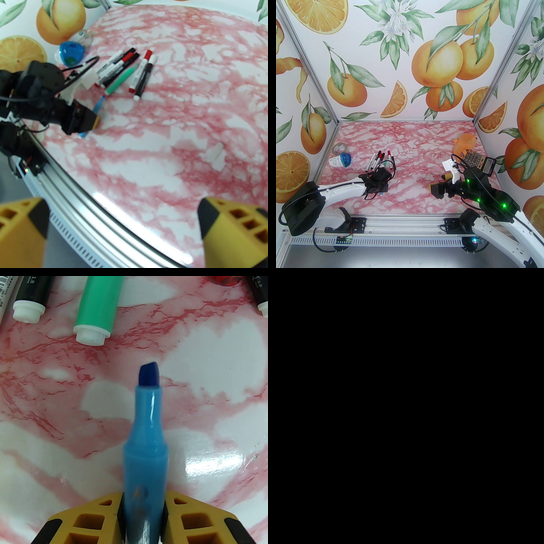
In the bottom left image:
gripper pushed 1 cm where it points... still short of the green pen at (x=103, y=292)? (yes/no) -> yes
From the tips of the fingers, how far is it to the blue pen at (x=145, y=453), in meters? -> I'd put it at 0.043 m.
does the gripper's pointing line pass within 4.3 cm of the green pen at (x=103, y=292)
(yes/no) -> no
